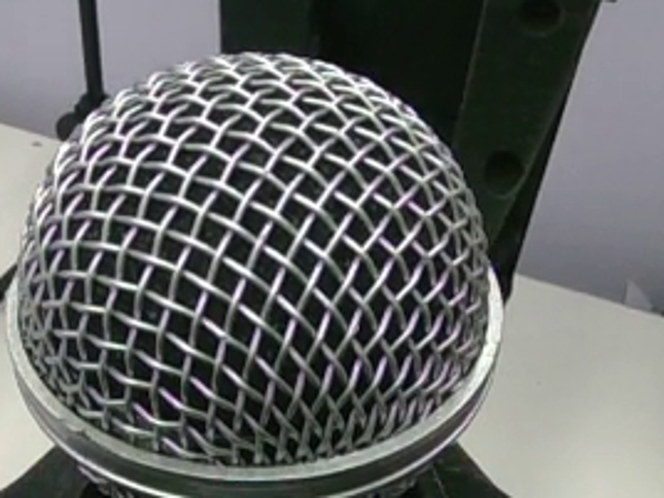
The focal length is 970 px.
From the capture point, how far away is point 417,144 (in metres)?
0.098

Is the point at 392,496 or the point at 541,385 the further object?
the point at 541,385

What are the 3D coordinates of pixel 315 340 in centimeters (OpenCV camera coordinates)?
(-0.1, 0.8, 8.6)

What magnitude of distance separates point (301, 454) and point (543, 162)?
0.134 metres

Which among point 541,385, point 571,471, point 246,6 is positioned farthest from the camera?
point 541,385

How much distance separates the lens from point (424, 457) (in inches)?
3.72

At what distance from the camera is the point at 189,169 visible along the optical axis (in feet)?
0.289

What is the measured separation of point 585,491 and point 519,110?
44.8 cm

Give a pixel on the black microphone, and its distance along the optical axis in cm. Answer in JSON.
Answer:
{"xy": [256, 301], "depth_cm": 8.5}

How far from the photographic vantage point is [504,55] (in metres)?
0.192

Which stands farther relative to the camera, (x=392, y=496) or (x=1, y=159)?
(x=1, y=159)

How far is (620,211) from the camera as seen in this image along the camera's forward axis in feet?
2.451

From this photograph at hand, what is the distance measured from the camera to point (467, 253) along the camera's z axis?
0.097 meters

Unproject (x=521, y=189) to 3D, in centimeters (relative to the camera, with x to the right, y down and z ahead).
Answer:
(4.0, -1.2, 20.6)

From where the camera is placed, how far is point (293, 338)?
0.086m

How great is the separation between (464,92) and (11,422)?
1.553 ft

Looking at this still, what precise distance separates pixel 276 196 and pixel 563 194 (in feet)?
2.271

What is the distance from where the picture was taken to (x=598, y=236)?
76.4 cm
